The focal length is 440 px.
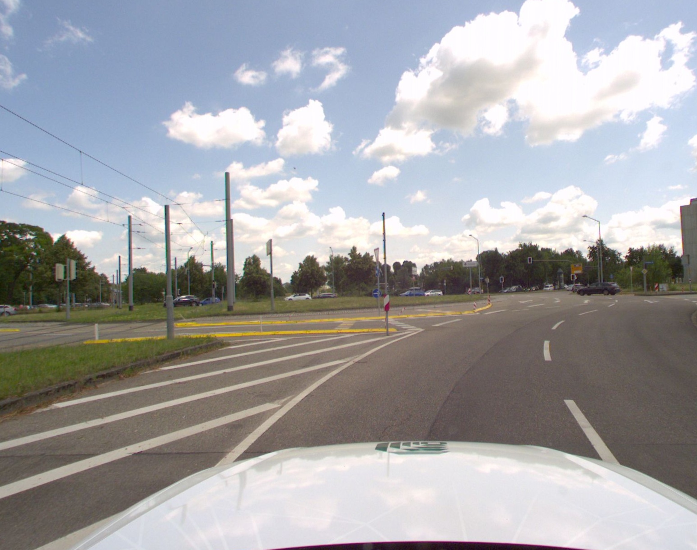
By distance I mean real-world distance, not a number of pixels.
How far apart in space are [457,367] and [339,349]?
11.7ft

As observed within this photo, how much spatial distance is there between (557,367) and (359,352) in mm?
4401

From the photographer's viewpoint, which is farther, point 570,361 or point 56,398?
point 570,361

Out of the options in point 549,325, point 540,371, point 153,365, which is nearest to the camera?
point 540,371

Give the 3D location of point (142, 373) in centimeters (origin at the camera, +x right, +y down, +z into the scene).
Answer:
(-363, 175, 847)

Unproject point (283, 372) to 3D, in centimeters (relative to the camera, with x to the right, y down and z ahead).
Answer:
(-110, 172, 805)

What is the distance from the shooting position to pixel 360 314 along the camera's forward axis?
22.7 meters

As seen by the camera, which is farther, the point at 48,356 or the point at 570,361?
the point at 48,356

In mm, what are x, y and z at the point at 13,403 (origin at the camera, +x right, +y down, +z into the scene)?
(-4104, 1585, 6090)

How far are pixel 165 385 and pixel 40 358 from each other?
166 inches

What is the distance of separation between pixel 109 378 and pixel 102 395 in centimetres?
116

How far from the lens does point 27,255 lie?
71721 millimetres

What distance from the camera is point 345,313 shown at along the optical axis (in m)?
23.5

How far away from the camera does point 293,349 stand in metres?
10.9

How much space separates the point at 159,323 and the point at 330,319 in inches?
336

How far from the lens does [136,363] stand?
8.75 m

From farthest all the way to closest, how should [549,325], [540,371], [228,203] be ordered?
[228,203] > [549,325] > [540,371]

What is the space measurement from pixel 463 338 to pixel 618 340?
3972 millimetres

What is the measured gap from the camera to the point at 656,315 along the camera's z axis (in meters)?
16.8

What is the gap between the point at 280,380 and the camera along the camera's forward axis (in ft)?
24.4

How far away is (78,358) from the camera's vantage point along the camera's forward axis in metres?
8.85

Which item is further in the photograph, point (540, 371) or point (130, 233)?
point (130, 233)

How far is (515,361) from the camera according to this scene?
830 centimetres
